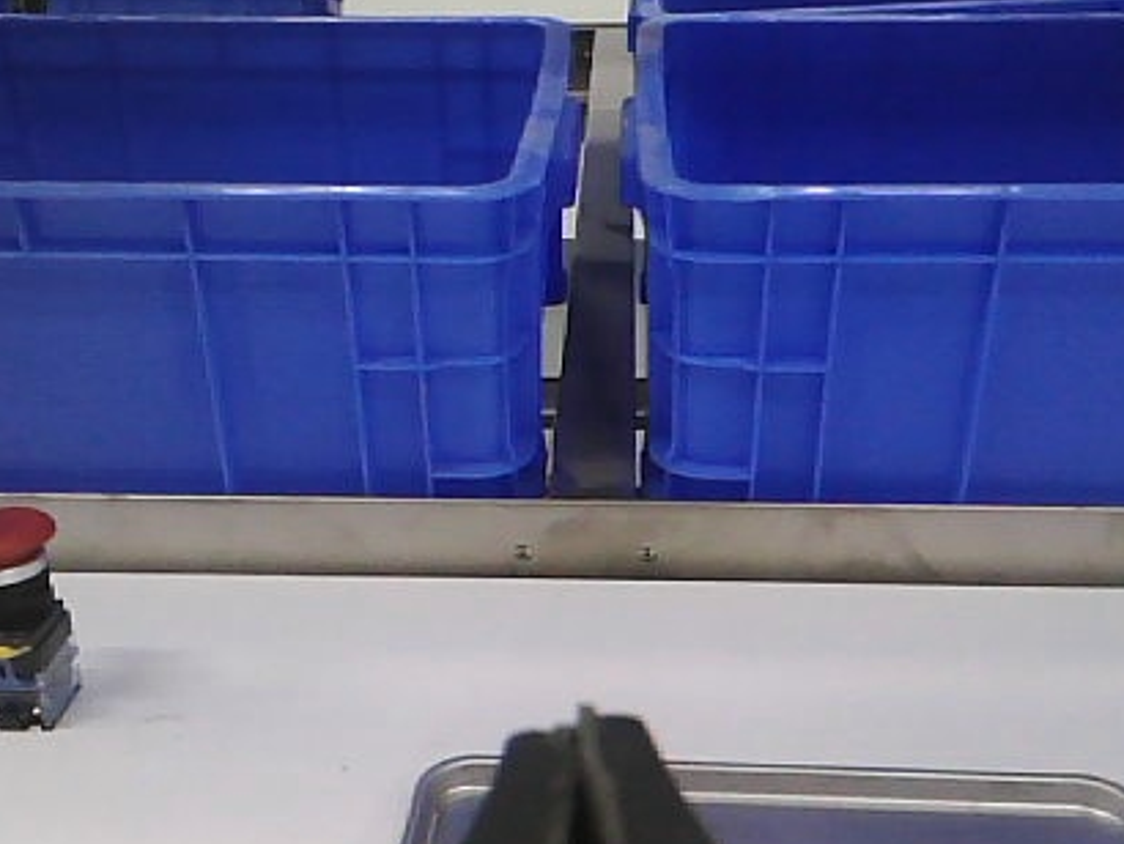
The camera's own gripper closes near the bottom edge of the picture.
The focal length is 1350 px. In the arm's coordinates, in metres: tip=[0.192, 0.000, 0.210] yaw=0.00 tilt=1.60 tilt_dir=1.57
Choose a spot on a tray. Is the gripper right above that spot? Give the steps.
Tray: pixel (1056, 807)
Spot straight below the gripper: below the image
Error right in the image: about 0.156 m
Error up in the image: about 0.284 m
Image right, in the arm's axes = (cos(yaw), sin(yaw)) = (cos(0.00), sin(0.00)) = (1.000, 0.000)
Image up, in the arm's axes = (-sin(yaw), cos(yaw)) = (0.000, 1.000)
Move = error right * image right + error up * image up = 0.156 * (1.000, 0.000) + 0.284 * (0.000, 1.000) = (0.156, 0.284) m
New position = tip + move = (0.192, 0.000) + (0.156, 0.284) = (0.348, 0.284) m
Length of the move = sqrt(0.156^2 + 0.284^2) = 0.324 m
Lined up (within 0.02 m)? 0.324 >= 0.02, so no
